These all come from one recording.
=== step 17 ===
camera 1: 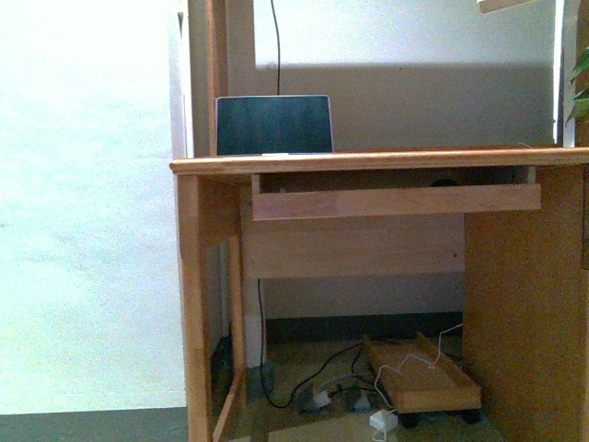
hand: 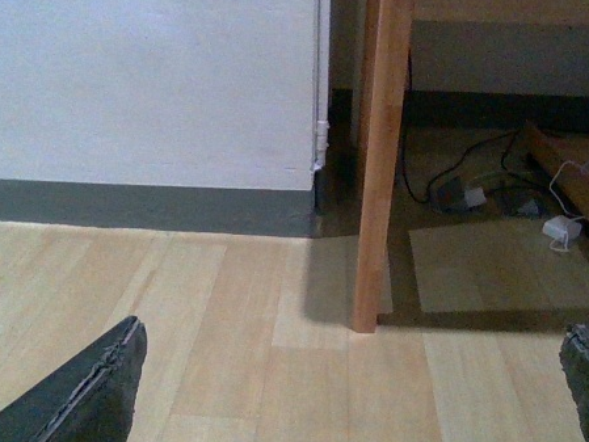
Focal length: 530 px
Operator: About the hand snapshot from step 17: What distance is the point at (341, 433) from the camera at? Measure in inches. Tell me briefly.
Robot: About 26.0 in from the camera.
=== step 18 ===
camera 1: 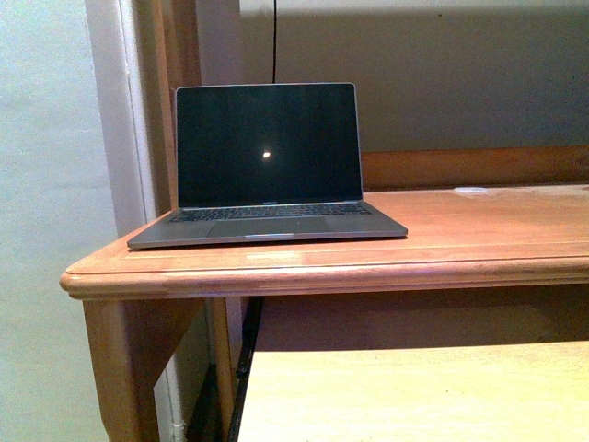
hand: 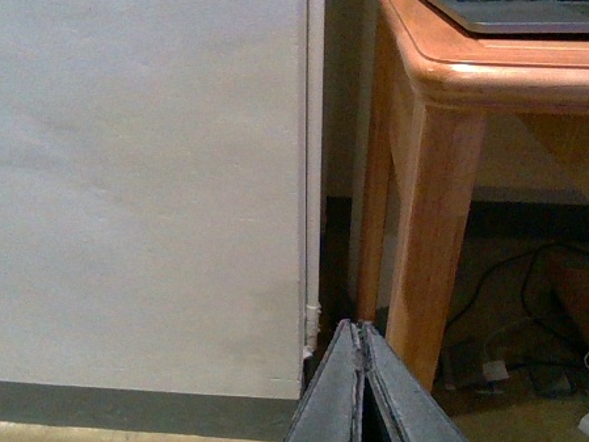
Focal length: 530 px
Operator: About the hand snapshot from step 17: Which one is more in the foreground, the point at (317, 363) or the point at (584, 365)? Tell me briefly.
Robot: The point at (584, 365) sits closer.
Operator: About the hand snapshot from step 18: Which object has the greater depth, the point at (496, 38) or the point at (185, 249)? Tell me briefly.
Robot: The point at (185, 249), it's more distant.
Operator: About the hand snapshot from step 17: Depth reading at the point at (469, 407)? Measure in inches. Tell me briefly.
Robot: It's about 27.2 in away.
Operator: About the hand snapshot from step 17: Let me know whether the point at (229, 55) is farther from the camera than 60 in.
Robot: No
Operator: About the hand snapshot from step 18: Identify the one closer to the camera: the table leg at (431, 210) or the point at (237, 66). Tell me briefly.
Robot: Should be the table leg at (431, 210).
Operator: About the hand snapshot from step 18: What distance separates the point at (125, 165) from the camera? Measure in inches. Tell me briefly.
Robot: About 26.5 in.
